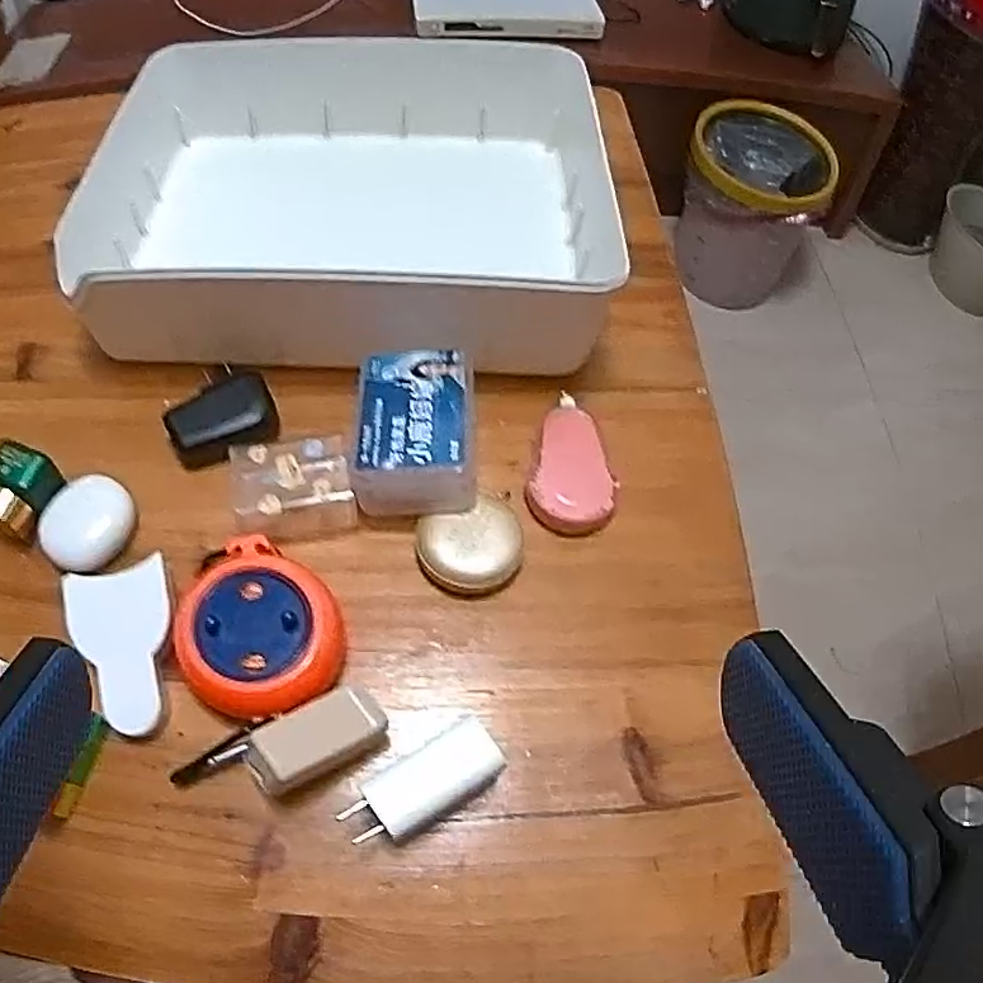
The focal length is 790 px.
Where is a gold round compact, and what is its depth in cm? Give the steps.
Position in the image: (471, 551)
Edges: (421, 567), (522, 532)
Span in pixels = √((522 − 421)² + (567 − 532)²) = 107 px
Physical span ≈ 5.1 cm
Distance from the camera = focal length × physical span / span in pixels = 790 × 5.1 / 107 = 37.7 cm
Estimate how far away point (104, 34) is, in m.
1.253
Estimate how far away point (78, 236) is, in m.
0.414
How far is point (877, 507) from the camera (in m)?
1.104
